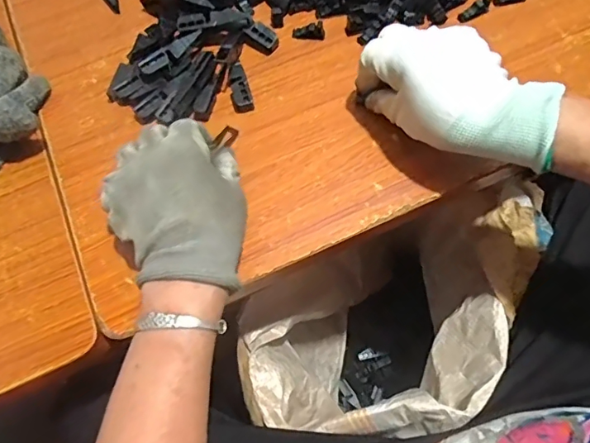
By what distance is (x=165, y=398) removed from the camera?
0.922ft

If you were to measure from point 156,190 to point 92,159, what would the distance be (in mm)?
128

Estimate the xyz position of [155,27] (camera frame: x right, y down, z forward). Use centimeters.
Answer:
(-12.7, -17.7, 43.7)

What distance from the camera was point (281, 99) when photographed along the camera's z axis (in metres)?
0.430

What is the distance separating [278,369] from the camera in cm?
49.6

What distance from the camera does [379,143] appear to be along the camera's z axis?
415mm

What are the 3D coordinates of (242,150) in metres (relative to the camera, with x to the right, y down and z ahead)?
(-0.045, -0.061, 0.411)

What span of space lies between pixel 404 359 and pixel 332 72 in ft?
1.627

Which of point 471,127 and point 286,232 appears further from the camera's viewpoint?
point 286,232

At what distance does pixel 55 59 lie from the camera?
459mm

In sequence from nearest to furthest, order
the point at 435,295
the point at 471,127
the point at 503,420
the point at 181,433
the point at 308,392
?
the point at 181,433
the point at 471,127
the point at 503,420
the point at 308,392
the point at 435,295

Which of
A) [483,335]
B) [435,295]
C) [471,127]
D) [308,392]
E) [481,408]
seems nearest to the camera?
[471,127]

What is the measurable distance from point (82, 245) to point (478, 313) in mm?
374

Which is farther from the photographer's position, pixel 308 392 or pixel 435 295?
pixel 435 295

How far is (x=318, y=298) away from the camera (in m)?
0.607

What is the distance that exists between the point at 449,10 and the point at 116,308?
1.302ft

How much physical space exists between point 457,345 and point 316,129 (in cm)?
26.5

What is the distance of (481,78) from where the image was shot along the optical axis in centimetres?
33.4

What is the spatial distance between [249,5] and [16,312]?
342mm

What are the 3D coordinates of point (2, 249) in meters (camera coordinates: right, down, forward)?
(-0.236, 0.022, 0.387)

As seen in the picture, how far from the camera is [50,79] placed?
44.8 cm

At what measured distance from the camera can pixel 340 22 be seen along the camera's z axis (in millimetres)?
456

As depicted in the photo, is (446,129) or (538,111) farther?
(446,129)
